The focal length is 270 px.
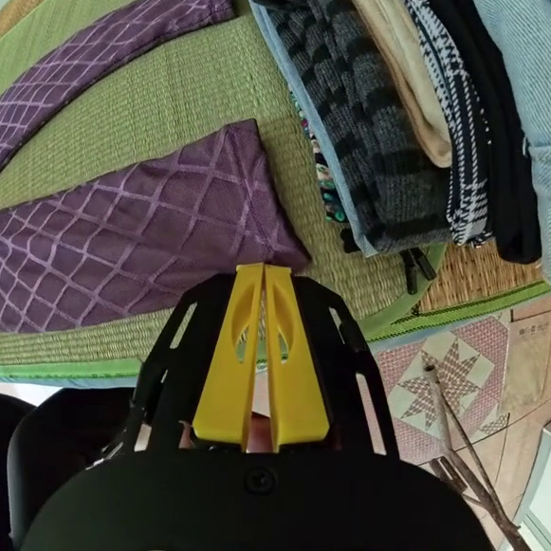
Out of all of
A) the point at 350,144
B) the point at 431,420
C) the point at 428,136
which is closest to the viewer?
the point at 428,136

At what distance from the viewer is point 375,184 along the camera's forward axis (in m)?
0.127

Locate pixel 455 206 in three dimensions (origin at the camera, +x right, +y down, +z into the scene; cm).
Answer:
(7.3, -2.8, 9.2)

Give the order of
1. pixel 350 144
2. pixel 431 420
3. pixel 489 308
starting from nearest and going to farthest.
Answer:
pixel 350 144 → pixel 489 308 → pixel 431 420

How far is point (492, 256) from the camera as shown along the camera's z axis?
0.198 metres

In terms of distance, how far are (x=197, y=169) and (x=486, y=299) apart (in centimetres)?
27.8

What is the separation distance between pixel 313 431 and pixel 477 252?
22.9 centimetres

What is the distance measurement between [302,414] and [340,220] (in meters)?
0.141

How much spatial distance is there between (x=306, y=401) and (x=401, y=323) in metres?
0.173

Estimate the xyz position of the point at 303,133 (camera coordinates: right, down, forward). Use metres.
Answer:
(0.025, -0.121, 0.209)

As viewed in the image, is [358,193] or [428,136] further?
[358,193]

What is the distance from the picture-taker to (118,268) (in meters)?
0.215

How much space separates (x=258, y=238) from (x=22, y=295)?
0.286 metres

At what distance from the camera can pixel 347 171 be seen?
137mm

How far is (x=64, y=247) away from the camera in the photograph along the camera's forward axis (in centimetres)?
21.9

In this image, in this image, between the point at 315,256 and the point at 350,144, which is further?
the point at 315,256

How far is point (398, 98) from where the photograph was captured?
0.091 m

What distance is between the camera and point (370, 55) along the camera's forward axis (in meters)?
0.086

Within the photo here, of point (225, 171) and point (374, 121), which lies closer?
point (374, 121)

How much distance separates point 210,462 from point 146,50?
36.8 centimetres

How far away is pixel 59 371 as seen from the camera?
229mm

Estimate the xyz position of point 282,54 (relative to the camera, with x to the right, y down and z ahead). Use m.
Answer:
(0.007, -0.170, 0.165)

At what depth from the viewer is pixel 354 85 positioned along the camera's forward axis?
10.8 centimetres
